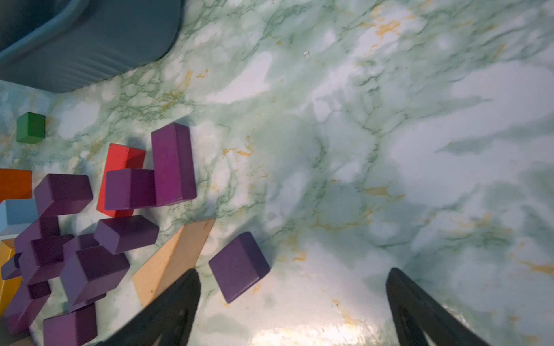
Prompt: Tell me the width of the loose cube in the real world. Use cm. Reply in plain English.
Response: It measures about 3.4 centimetres.

